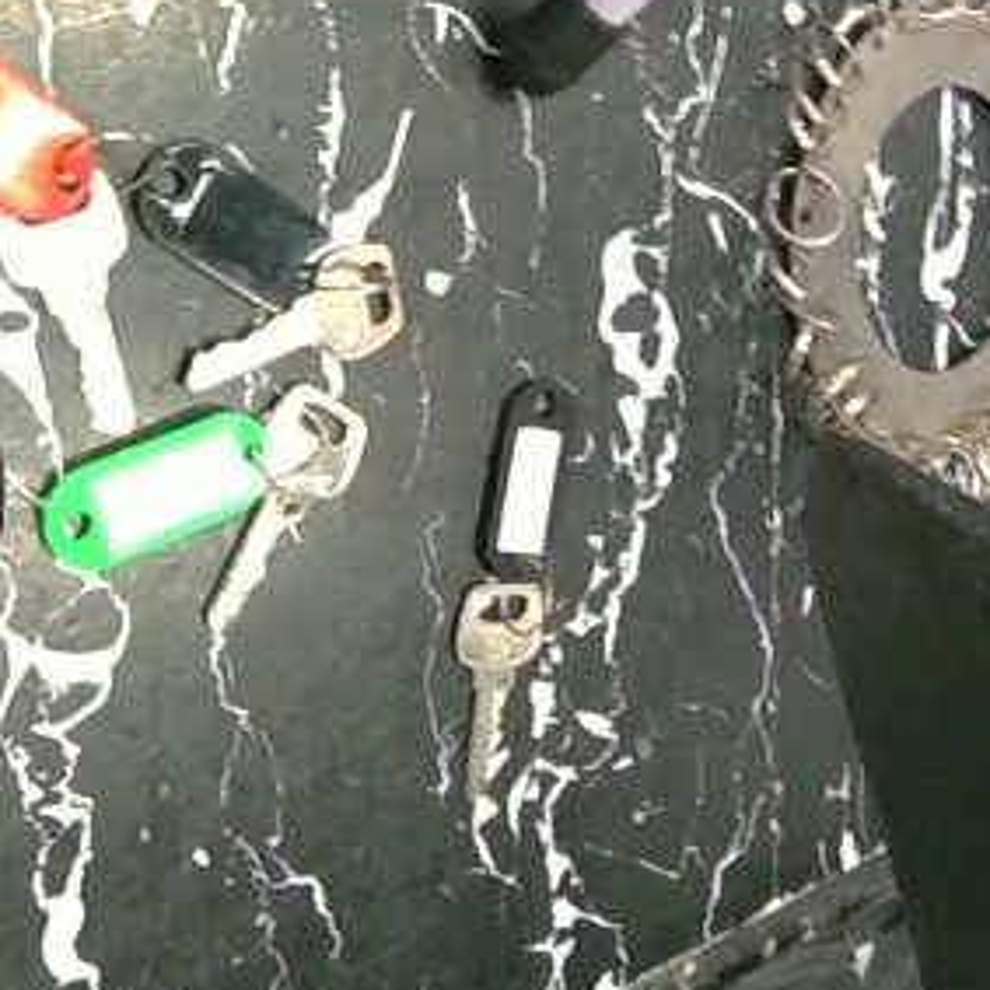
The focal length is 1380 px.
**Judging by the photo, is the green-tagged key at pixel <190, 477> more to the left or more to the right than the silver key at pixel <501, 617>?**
Left.

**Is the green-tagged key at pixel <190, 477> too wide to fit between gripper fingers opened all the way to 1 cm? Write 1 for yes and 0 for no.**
1

